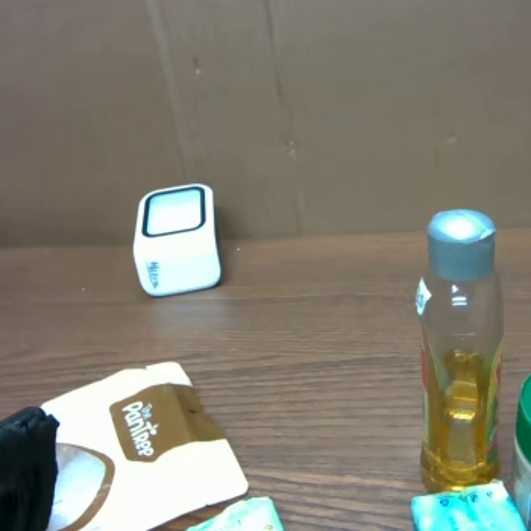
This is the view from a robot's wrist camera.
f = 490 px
To center the small teal packet at (446,505) on the tool axis, the gripper moves 65mm right and 145mm down.
Along the gripper's pointing direction, the small teal packet at (446,505) lies ahead of the fingertips by 100mm.
Horizontally, the bottle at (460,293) is offset from the gripper to the right.
The along-axis distance from the fingertips to the bottle works out to 131mm.
